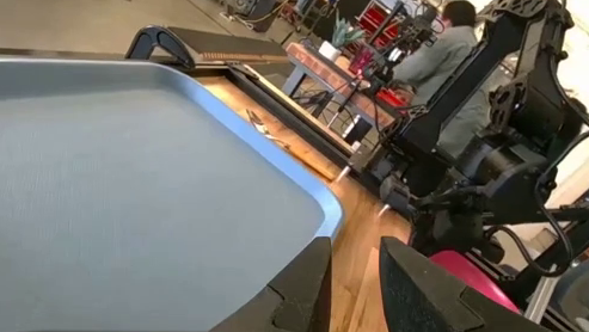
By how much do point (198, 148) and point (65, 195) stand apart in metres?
0.199

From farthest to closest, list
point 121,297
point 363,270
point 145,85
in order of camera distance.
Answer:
point 145,85 → point 363,270 → point 121,297

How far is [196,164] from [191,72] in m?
0.269

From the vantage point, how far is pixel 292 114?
83.4 centimetres

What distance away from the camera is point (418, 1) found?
14.578 feet

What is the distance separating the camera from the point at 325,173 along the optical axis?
701 mm

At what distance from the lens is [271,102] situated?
2.629ft

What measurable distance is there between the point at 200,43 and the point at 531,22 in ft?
10.974

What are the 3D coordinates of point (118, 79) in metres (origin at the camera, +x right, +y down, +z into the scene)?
(-0.219, -0.108, 0.509)

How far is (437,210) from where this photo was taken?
0.483 meters

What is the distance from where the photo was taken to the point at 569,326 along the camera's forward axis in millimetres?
767

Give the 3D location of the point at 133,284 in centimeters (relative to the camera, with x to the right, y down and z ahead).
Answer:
(-11.8, 8.7, 28.7)

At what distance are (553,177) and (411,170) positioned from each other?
36.6 cm

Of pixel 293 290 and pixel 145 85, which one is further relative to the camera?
pixel 145 85

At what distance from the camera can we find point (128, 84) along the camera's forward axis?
0.523 metres

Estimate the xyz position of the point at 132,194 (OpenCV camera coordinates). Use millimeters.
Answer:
(-149, 26, 367)

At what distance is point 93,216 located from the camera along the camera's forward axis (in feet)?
1.052

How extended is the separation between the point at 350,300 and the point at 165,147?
10.89 inches

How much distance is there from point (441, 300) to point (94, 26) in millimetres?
3197

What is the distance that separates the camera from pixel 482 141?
1.488 feet

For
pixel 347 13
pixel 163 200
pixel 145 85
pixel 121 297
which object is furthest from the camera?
pixel 347 13

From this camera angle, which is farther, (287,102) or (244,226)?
(287,102)

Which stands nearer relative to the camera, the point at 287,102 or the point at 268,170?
the point at 268,170
